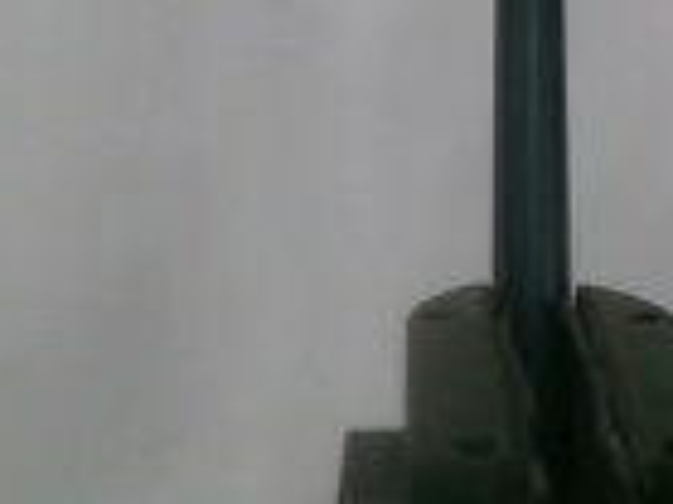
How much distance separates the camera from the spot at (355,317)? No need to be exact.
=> About 6in
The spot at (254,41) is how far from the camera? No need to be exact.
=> About 7in
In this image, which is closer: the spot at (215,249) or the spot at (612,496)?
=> The spot at (612,496)
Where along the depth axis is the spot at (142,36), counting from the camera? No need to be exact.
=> About 6in
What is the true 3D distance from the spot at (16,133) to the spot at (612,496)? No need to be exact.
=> About 4in
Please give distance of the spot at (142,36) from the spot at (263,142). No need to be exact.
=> About 1in
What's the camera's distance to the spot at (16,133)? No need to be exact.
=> About 6in
